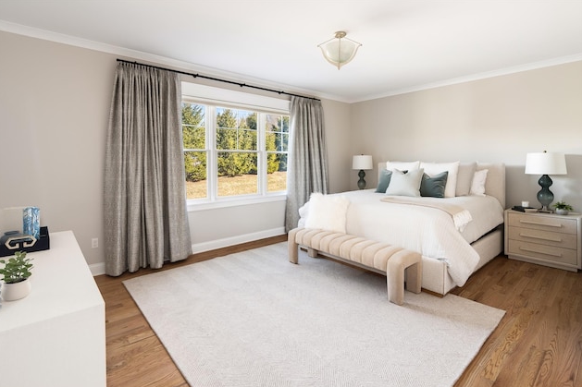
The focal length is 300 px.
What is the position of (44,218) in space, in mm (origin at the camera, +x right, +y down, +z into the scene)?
(-2389, 242, 2924)

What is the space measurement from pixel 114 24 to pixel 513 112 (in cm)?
467

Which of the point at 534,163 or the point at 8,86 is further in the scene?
the point at 534,163

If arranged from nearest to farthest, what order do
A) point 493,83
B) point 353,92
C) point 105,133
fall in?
point 105,133 → point 493,83 → point 353,92

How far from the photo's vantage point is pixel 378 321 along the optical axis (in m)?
2.24

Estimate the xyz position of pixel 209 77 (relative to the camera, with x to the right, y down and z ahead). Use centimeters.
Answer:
(-105, -151, 390)

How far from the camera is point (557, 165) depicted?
328 cm

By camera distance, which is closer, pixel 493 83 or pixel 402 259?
pixel 402 259

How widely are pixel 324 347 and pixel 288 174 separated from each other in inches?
127

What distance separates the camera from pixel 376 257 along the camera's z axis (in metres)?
2.55

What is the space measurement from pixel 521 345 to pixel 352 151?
14.4 ft

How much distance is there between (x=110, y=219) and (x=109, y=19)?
190cm

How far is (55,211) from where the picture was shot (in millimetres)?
2965

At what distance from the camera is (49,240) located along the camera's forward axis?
1.81 m

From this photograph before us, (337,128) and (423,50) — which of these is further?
(337,128)

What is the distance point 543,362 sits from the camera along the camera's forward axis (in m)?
1.79

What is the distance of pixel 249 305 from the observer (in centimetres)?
253

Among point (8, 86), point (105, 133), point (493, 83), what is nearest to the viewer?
point (8, 86)

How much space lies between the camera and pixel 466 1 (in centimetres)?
229

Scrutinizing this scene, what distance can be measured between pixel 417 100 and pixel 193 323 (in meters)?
4.54

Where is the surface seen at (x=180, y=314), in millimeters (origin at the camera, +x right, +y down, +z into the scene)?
(-873, 961, 2393)

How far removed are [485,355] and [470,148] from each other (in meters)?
3.30

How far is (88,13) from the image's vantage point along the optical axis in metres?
2.47
